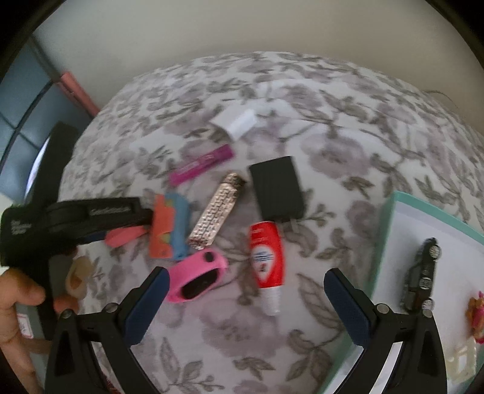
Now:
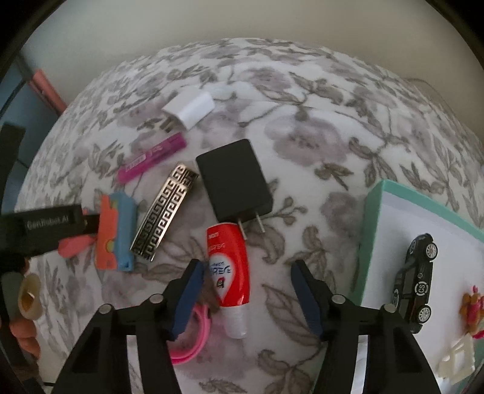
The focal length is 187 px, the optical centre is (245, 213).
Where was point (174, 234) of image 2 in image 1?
[224, 230]
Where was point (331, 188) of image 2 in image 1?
[355, 197]
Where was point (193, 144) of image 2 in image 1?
[240, 154]
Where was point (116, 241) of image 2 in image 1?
[173, 234]
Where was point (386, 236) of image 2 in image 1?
[398, 239]
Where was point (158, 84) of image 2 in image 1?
[199, 94]
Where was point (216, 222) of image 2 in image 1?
[260, 220]
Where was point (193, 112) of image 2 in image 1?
[239, 127]
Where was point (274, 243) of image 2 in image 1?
[308, 241]
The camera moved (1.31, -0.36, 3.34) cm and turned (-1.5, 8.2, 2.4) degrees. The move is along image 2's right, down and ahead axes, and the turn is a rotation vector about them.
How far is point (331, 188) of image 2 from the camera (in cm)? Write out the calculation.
In image 1: (355, 197)
Lens distortion: too large to triangulate
Depth ~ 13.9 cm
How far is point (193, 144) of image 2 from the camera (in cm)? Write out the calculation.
In image 1: (240, 154)
Lens distortion: too large to triangulate
Depth ~ 17.0 cm
